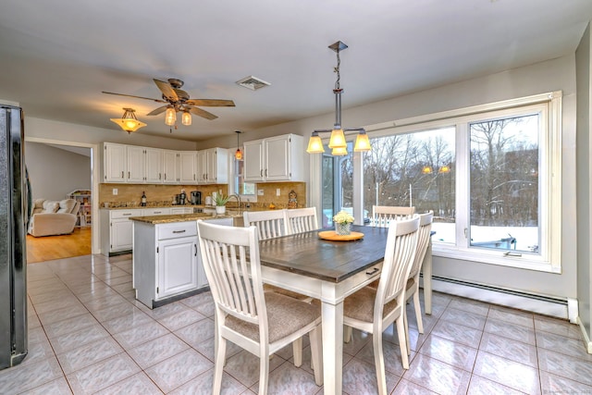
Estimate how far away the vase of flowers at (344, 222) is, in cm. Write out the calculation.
Endpoints: (343, 209), (343, 235)
Actual size ~ 21.1 cm
Size in the image = 235 - 209 = 26 px
Focal length ~ 270 px
Depth = focal length * actual size / size in the image = 270 * 21.1 / 26 = 219.1 cm
